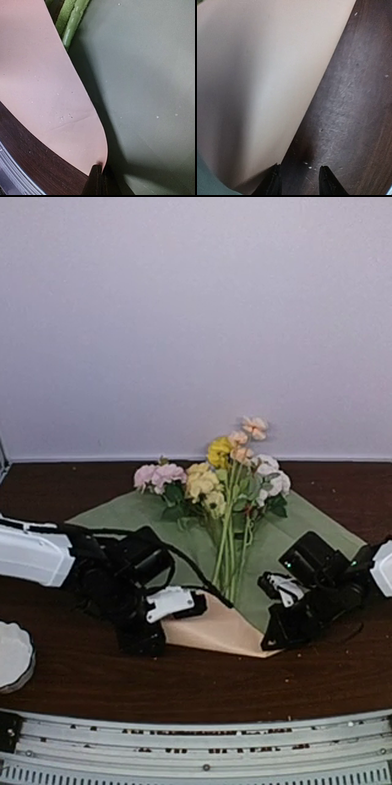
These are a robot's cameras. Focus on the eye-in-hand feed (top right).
the peach-pink paper at [247, 81] camera range (cm) = 8.9
depth to pixel [363, 128] (cm) = 10.8
direct distance pixel [363, 128]–the peach-pink paper at [247, 81] (cm) = 10.2
distance camera to pixel [224, 97] (cm) = 8.8
distance from pixel [338, 97] to pixel [319, 104] (cm) = 1.7
straight-line distance pixel [307, 124] to pixel [300, 156] (cm) = 2.8
